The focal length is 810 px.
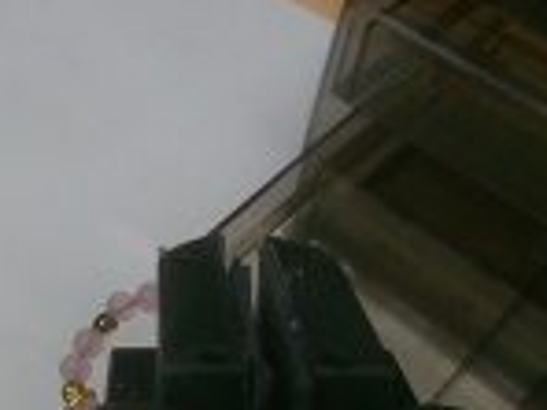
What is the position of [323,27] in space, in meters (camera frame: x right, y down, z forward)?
(0.022, -0.085, 0.404)

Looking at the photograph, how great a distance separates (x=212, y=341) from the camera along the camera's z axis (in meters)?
0.08

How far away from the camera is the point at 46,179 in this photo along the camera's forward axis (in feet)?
1.02

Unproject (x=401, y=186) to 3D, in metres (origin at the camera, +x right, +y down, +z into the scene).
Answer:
(0.038, -0.005, 0.259)

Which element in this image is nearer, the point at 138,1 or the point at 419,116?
the point at 419,116

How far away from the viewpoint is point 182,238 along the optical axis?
301mm

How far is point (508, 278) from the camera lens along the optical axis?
0.25 m

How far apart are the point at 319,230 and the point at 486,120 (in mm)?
79

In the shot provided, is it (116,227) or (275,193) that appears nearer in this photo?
(275,193)

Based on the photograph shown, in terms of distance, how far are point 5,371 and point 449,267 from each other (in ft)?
0.48

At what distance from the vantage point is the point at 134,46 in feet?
1.23

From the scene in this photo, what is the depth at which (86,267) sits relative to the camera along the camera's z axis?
0.28 meters

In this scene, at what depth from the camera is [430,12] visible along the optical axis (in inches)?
10.16

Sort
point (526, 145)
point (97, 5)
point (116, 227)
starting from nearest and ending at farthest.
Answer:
point (526, 145) < point (116, 227) < point (97, 5)

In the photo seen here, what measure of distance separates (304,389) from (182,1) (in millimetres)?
351

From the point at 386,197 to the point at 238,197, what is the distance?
7.4cm

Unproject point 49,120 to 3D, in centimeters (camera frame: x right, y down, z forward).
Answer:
(-9.5, -3.6, 33.3)

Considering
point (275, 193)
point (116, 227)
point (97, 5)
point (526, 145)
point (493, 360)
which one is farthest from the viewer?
point (97, 5)

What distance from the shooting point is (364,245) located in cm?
28.0

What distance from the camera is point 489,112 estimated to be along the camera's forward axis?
0.23m

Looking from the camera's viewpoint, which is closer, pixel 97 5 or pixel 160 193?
pixel 160 193

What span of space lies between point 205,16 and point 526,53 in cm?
15.3

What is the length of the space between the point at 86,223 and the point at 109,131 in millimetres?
52
